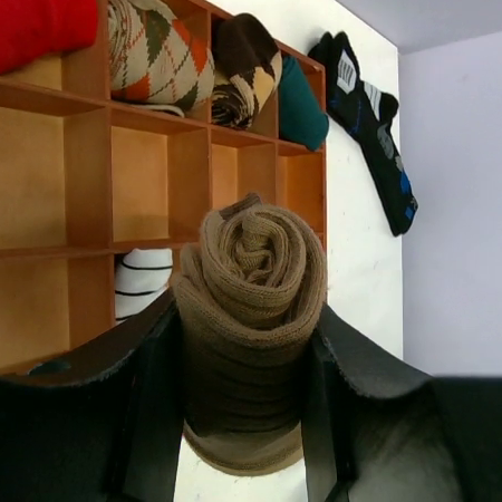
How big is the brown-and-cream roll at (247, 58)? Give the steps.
True span ≈ 8.2 cm
Edge pixels: (247, 13), (247, 128)
Span in pixels = 128 - 13 = 115 px
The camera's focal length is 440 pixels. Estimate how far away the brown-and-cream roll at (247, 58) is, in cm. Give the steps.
Depth = focal length * true span / span in pixels = 440 * 8.2 / 115 = 31.4 cm
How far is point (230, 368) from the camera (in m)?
0.109
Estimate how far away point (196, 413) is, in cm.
12.0
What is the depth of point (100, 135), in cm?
25.0
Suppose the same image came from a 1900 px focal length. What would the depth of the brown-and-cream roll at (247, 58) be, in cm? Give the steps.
Depth = focal length * true span / span in pixels = 1900 * 8.2 / 115 = 135.5 cm
